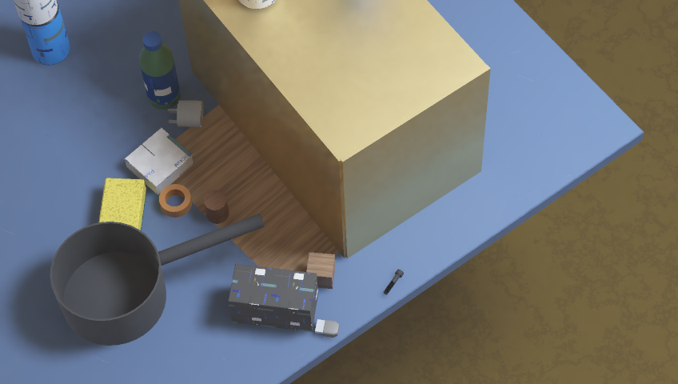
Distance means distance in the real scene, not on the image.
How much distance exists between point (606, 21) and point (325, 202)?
5.061ft

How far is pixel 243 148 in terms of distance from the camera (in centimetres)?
283.4

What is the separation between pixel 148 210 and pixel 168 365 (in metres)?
0.276

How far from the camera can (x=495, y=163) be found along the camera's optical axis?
280.7 centimetres

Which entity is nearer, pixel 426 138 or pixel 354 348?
pixel 426 138

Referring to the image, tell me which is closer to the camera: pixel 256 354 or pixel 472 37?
pixel 256 354

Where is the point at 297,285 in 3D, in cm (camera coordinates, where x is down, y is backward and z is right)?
(14.2, -262.2, -6.4)

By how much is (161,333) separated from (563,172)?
700 millimetres

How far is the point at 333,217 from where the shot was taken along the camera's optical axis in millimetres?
2650

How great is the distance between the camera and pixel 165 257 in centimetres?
263.1

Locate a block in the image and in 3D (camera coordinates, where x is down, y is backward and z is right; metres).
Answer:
(322, 268), at (0.119, -2.675, -0.026)

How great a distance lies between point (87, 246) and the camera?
8.864ft

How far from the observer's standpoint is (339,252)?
273.4cm

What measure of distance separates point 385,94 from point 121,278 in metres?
0.537

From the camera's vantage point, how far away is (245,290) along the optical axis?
262.0 centimetres

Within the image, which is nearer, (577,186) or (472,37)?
(472,37)

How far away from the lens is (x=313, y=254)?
2.687m

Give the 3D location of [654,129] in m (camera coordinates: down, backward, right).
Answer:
(-0.140, -3.838, 0.705)

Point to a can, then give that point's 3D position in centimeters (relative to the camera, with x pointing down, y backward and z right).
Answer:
(48, 40), at (-25.3, -286.0, -48.4)
